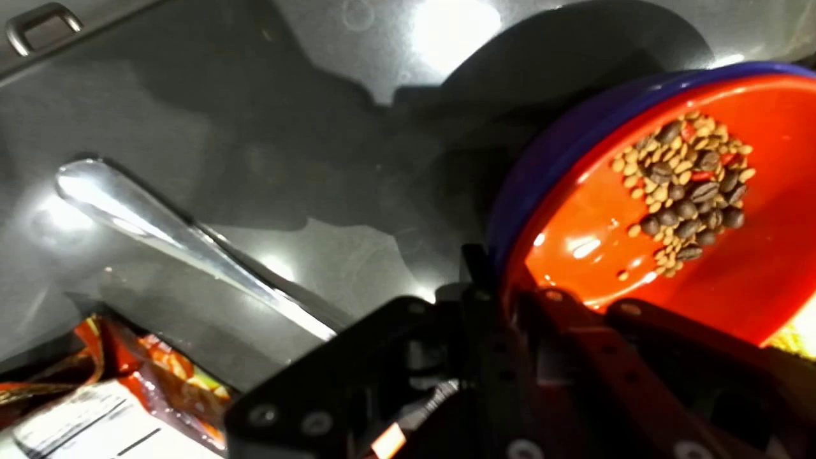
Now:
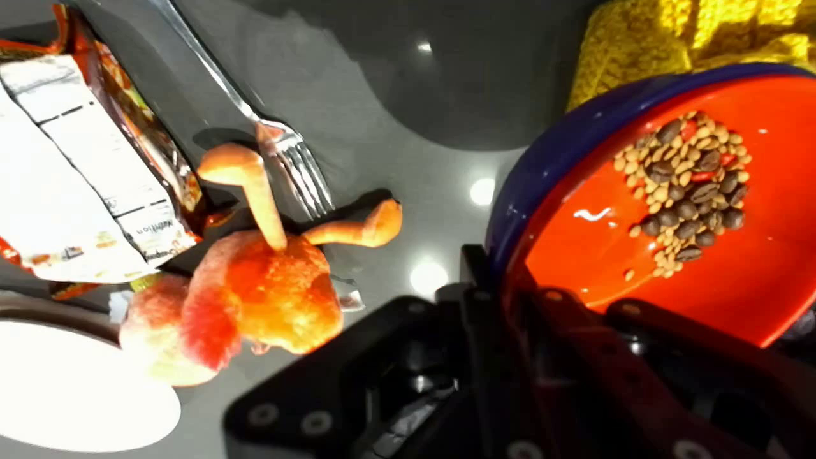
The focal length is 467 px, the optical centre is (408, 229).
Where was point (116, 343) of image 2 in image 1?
out of view
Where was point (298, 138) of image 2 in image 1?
hidden
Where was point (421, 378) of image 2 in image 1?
moved
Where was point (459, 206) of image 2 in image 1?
hidden
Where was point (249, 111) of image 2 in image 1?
hidden
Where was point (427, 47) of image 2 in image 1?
hidden
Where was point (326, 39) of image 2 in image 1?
[434, 234]
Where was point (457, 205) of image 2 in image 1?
hidden
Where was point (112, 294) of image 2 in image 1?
out of view
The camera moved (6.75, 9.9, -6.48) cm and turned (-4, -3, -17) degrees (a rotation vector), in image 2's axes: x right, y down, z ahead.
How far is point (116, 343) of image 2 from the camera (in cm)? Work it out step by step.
Match in image 1: out of view, so can't triangulate
Depth by eye ≈ 41.0 cm
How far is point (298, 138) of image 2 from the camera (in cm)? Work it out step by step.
Match in image 1: hidden, so can't triangulate
Depth by eye ≈ 29.5 cm
